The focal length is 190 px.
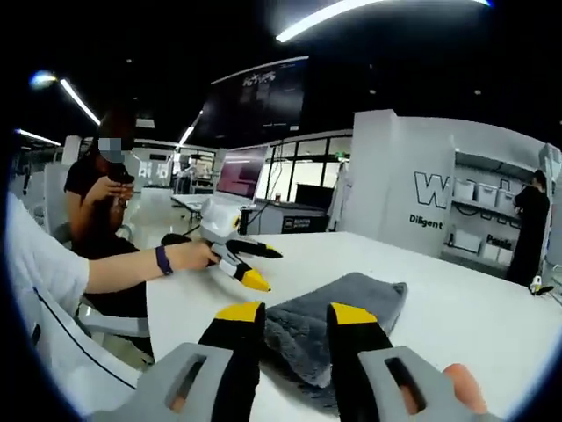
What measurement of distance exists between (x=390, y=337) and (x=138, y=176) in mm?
5997

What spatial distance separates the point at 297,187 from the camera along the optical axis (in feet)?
14.557

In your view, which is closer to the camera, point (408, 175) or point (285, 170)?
point (408, 175)

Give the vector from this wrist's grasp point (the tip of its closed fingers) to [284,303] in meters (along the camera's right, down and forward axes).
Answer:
(-0.023, 0.085, 0.162)

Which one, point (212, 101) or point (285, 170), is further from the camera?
point (285, 170)

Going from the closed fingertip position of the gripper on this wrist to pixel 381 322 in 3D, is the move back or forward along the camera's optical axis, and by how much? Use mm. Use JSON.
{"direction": "forward", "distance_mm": 126}

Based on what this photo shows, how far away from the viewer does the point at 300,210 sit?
2629mm

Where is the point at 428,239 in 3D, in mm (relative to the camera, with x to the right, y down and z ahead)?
(1916, 275, 2100)

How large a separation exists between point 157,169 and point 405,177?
5.958m

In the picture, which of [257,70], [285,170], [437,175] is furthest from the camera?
[285,170]

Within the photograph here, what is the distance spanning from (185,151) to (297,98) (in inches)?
216.28

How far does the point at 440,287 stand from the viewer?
1.465ft

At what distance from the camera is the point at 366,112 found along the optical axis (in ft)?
8.413

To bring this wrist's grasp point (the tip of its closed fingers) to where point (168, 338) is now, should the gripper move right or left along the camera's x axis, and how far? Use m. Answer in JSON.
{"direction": "left", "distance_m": 0.179}

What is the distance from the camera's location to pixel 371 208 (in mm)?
2631

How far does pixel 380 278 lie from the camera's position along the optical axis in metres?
0.507

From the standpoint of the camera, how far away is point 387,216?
8.316ft

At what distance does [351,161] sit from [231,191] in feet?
8.293

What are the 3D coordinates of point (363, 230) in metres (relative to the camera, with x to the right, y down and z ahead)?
(1.108, 0.165, 2.716)

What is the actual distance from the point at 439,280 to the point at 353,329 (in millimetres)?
698

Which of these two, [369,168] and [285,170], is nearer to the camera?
[369,168]

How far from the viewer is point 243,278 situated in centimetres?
29.2

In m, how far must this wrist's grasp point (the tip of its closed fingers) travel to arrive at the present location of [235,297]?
0.242

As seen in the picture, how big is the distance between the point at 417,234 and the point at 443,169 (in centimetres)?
103.3

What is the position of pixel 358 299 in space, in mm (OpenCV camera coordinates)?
(132, 157, 328)

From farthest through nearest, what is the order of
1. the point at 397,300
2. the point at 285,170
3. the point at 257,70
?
the point at 285,170 → the point at 257,70 → the point at 397,300

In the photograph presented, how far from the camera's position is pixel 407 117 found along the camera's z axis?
7.261 feet
